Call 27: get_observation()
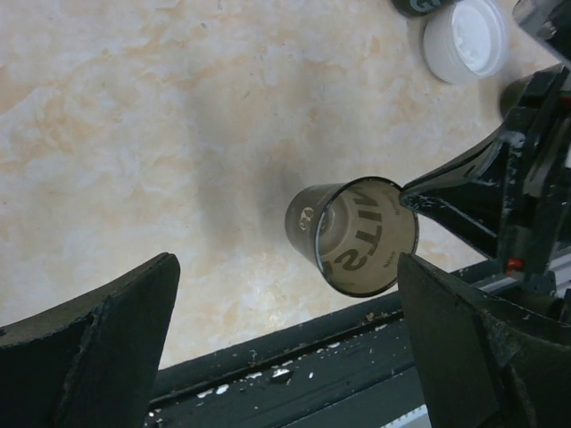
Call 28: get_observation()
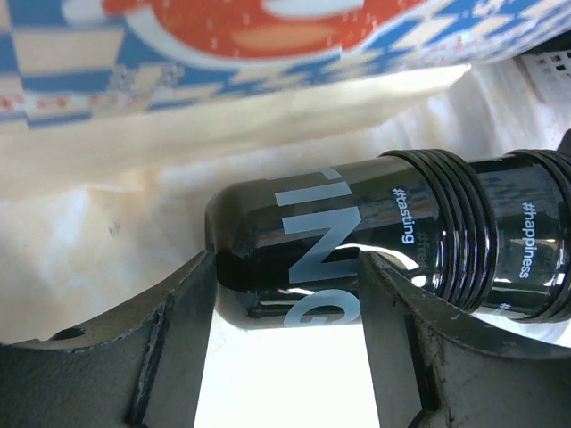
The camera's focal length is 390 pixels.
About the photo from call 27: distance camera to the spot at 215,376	35.9 cm
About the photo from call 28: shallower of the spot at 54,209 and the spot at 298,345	the spot at 54,209
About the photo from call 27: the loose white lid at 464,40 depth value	43.0 cm
